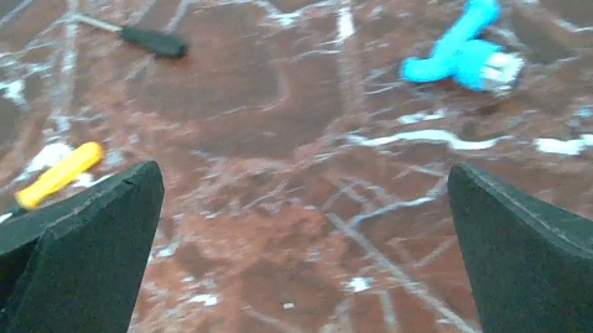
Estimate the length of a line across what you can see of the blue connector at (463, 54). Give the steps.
Physical size ~ 6.7 cm
Opposite edges: (444, 34), (500, 93)
Size in pixels = sqrt((500 - 444)**2 + (93 - 34)**2) = 81 px
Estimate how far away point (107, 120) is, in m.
0.44
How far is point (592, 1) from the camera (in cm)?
41.8
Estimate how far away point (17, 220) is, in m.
0.10
